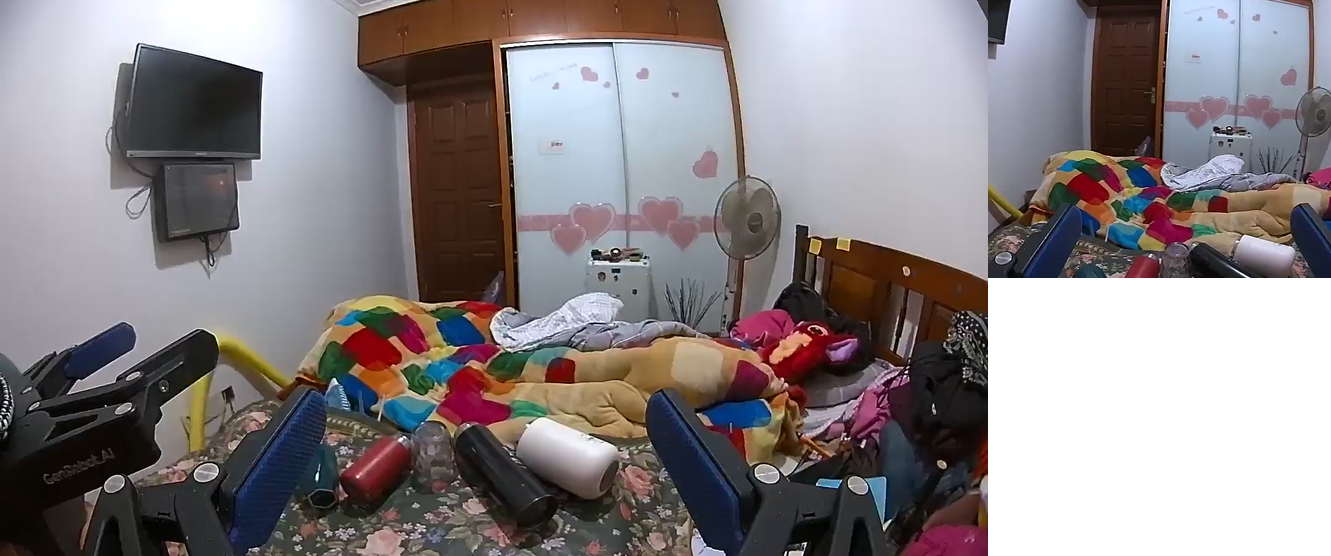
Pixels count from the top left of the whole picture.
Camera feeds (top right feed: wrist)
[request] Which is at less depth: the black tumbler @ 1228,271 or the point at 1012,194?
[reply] The black tumbler @ 1228,271 sits closer.
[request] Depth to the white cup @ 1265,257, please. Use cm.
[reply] Depth: 46.2 centimetres.
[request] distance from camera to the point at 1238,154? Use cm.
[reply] 207.4 centimetres.
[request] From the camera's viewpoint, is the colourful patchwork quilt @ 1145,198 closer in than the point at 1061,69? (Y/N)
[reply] Y
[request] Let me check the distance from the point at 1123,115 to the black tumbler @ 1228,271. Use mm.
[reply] Somewhere around 2773 millimetres.
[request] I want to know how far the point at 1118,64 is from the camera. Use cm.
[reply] Estimated at 299.7 centimetres.
